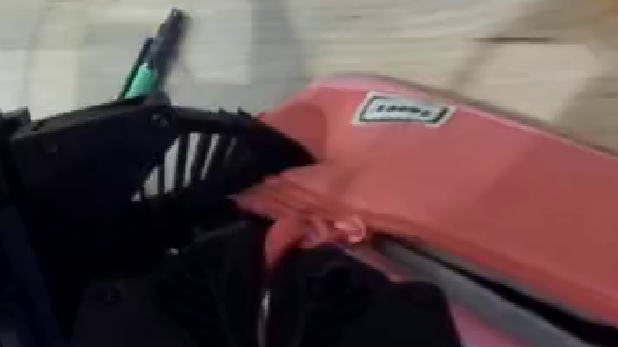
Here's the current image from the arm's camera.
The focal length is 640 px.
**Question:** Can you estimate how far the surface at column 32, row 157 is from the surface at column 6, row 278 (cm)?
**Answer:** 3.7 centimetres.

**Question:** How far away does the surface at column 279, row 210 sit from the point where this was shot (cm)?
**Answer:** 22.2 centimetres.

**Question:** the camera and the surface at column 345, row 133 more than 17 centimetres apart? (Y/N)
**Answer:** Y.

